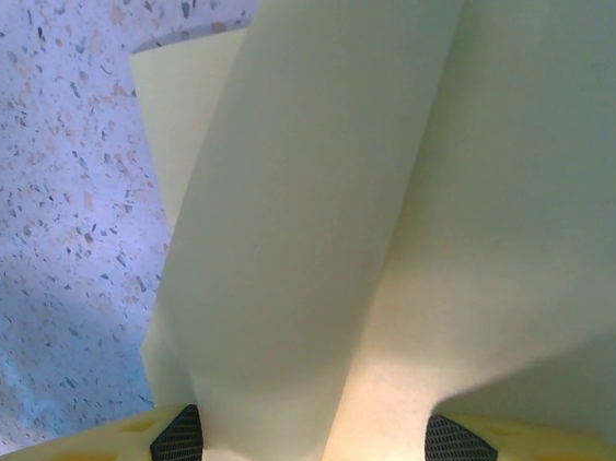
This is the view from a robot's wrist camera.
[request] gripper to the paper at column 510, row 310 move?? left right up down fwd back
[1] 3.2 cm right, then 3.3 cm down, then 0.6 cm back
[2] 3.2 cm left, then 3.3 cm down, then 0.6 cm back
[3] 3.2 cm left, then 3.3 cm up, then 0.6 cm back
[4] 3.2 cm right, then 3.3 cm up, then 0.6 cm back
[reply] 4
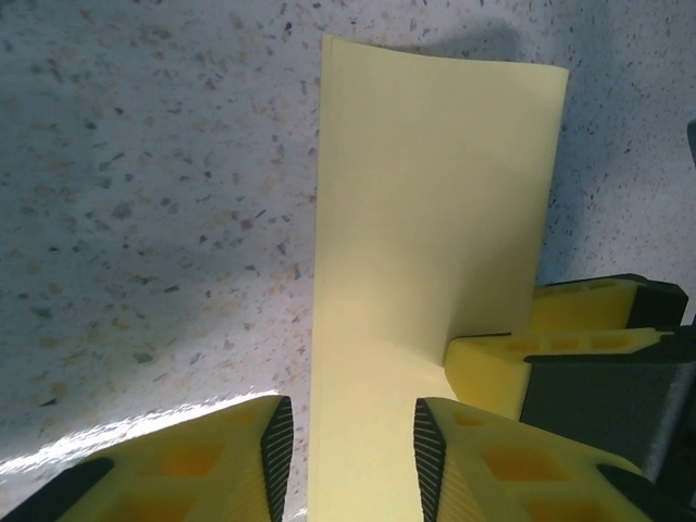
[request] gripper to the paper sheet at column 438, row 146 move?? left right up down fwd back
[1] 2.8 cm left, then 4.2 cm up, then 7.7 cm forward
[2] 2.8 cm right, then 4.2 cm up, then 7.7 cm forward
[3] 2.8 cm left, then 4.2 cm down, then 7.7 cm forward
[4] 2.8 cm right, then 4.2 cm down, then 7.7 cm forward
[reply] 2
